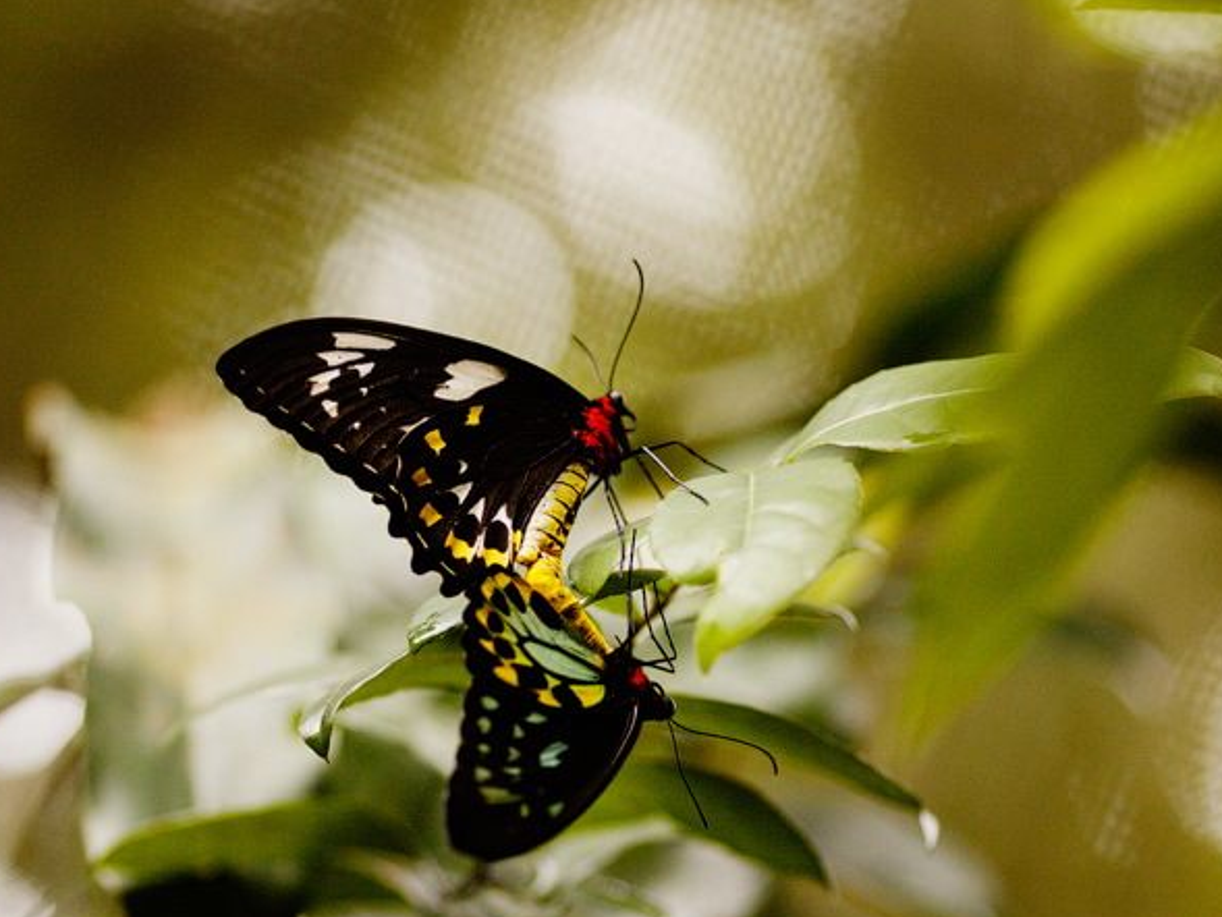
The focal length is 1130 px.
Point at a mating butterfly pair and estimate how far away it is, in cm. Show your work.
Position in the image: (484, 542)
Edge pixels: (376, 322), (592, 803)
Apparent size = √((592 − 376)² + (803 − 322)²) = 527 px
True size ≈ 12.1 cm
Distance = focal length × true size ÷ apparent size = 1130 × 12.1 ÷ 527 = 25.9 cm
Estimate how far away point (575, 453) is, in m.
0.270
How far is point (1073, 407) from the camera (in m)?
0.159
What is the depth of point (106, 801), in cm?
34.2
